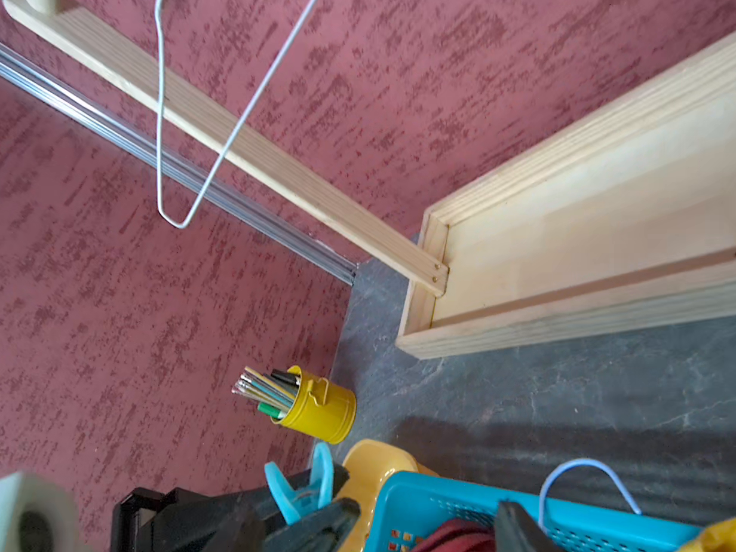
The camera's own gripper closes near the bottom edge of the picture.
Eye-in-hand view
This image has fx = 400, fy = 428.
the light-blue plastic clothespin sideways distance from gripper: left 31 mm
the light-blue plastic clothespin forward distance from tips along the gripper's axis: 48 mm
